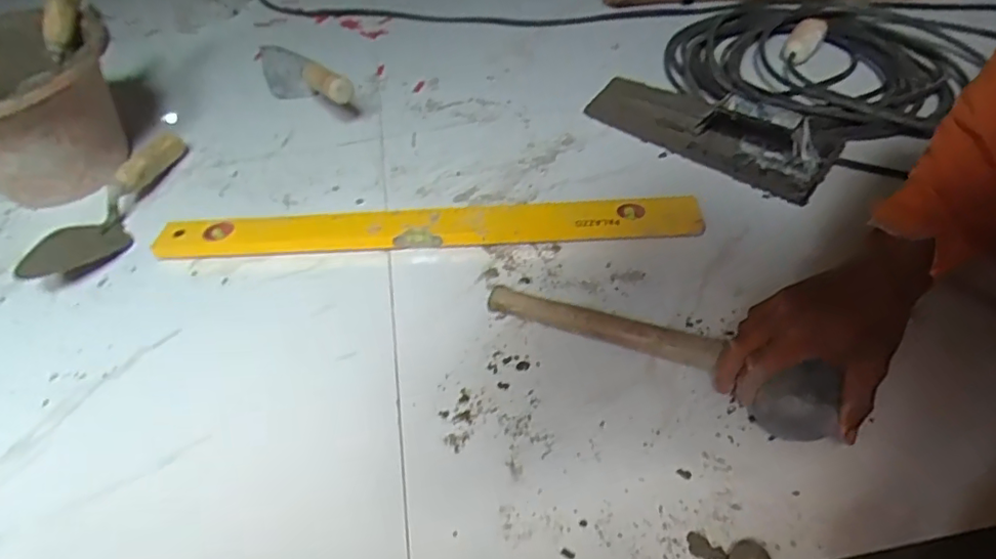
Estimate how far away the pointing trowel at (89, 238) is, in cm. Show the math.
Edges: (27, 280), (179, 137)
Physical span: about 24.9 cm
Span in the image = sqrt((179 - 27)^2 + (280 - 137)^2) = 209 px
Focal length: about 590 px
Depth = focal length * physical span / span in the image = 590 * 24.9 / 209 = 70.3 cm
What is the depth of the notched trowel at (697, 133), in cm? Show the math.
Edges: (608, 83), (827, 175)
Physical span: about 29.3 cm
Span in the image = sqrt((827 - 608)^2 + (175 - 83)^2) = 238 px
Depth = focal length * physical span / span in the image = 590 * 29.3 / 238 = 72.6 cm
